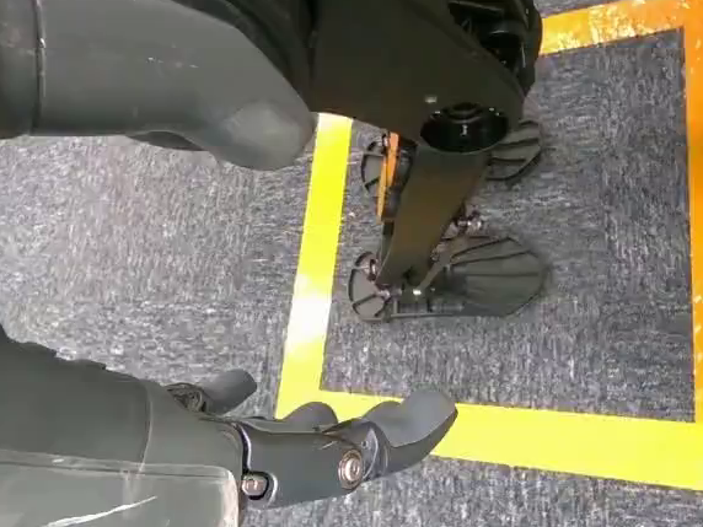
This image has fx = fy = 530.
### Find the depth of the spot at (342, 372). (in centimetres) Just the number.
63.9

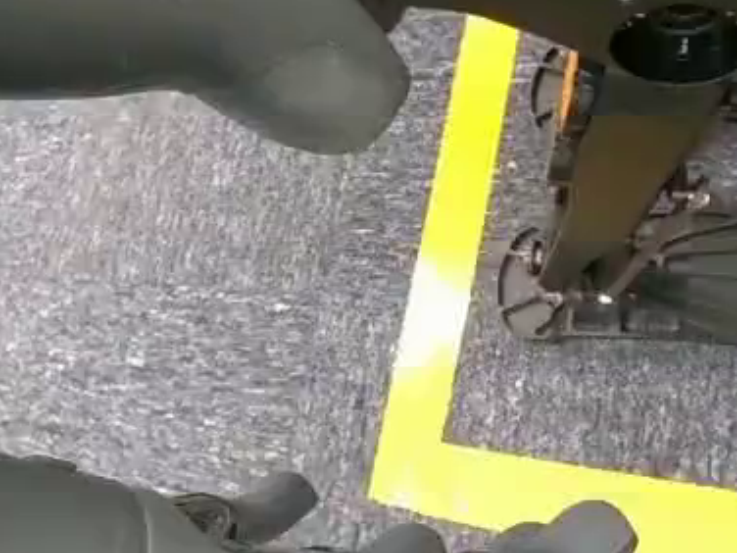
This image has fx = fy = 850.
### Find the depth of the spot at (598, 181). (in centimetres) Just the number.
39.8

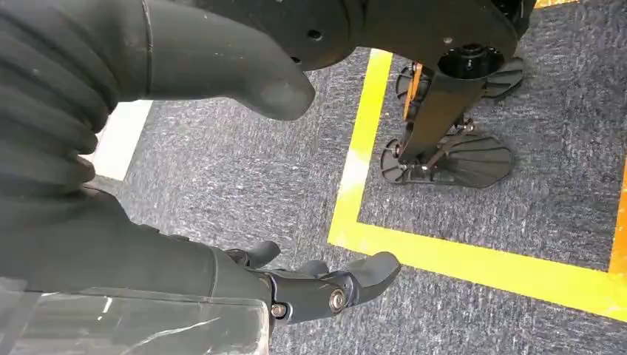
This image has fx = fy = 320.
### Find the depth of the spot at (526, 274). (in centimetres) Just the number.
47.0

